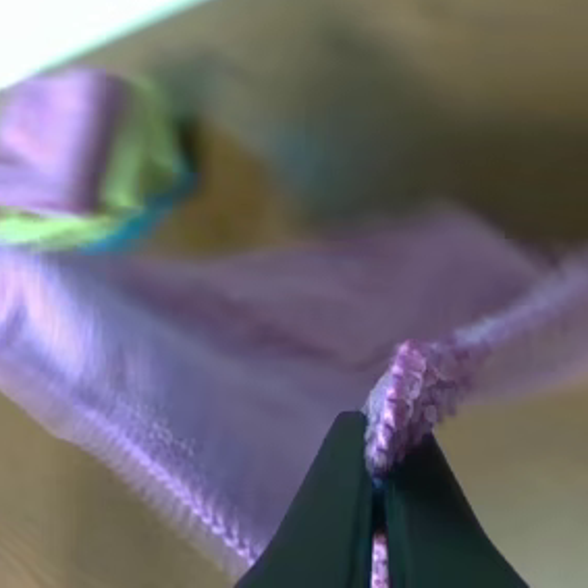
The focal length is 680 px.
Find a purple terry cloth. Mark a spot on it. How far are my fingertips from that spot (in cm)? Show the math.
Where the fingertips would meet: at (364, 458), depth ≈ 9.5 cm
Purple terry cloth: at (32, 173), depth ≈ 52.7 cm
Ahead = object depth − fingertip depth = 52.7 − 9.5 = 43.2 cm
Right of the fingertips ≈ -26.2 cm
Down from the fingertips ≈ -6.4 cm
Distance = √(ahead² + right² + down²) = √(43.2² + (-26.2)² + (-6.4)²) = 50.9 cm
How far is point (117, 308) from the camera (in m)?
0.21
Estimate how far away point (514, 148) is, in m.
0.36
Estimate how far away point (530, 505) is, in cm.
29.7
